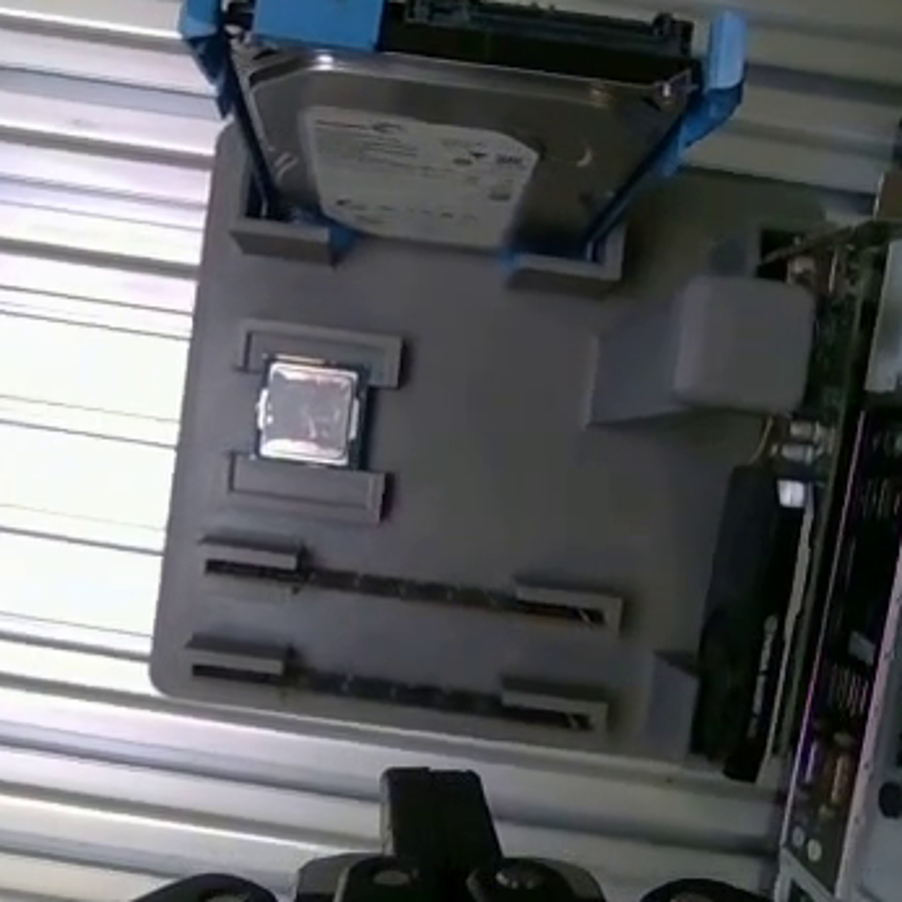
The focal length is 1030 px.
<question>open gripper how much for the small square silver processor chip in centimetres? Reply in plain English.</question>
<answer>In reality, the small square silver processor chip is 3.5 centimeters wide.</answer>
